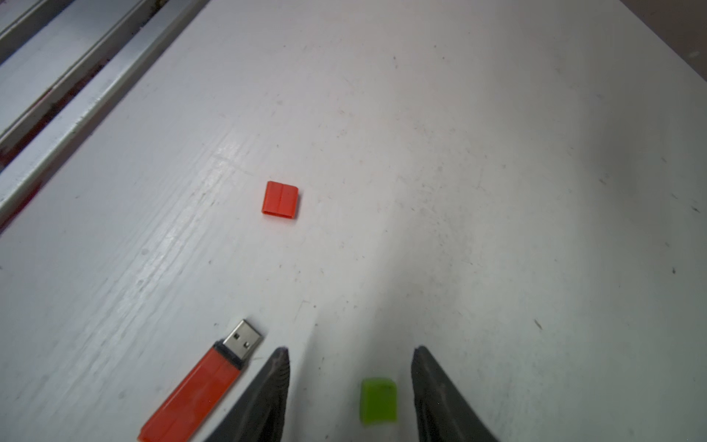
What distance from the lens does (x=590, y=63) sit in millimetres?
272

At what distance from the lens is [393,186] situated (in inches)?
6.49

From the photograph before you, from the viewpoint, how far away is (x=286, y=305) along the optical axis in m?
0.131

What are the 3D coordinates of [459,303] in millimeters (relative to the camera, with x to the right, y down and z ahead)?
(70, 51, 161)

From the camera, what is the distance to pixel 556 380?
0.564ft

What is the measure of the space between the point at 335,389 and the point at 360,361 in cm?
1.8

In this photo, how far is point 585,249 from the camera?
0.208m

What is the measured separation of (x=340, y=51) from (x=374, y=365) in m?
0.190

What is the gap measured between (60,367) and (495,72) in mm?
326

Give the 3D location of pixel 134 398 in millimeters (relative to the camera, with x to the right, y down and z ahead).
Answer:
(-92, 71, 106)

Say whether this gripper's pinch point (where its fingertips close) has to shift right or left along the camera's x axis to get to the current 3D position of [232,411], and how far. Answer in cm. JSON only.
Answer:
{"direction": "left", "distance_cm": 3.2}

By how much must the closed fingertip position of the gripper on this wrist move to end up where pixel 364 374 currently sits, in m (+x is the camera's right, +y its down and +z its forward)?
(0.007, 0.028, 0.040)

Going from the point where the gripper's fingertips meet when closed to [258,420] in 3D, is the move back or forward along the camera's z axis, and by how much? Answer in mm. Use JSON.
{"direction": "back", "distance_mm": 30}

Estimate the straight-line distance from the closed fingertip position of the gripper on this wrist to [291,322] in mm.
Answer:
46

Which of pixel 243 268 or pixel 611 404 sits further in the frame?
pixel 611 404

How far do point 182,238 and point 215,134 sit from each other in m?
0.055

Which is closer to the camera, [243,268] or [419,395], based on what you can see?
[419,395]

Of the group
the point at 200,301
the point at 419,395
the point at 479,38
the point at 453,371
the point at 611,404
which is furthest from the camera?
the point at 479,38

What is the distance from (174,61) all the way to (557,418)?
0.316 metres

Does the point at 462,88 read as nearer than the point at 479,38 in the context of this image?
Yes

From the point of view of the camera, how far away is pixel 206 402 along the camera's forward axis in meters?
0.107

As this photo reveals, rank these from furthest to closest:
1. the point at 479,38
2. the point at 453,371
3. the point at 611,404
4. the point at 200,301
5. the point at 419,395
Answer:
the point at 479,38
the point at 611,404
the point at 453,371
the point at 200,301
the point at 419,395

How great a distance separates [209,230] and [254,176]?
35mm

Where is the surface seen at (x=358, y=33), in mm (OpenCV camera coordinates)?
(6, -128, 183)

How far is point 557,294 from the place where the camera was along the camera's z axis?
0.189m

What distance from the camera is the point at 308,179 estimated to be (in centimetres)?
14.8

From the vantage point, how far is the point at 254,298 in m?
0.127
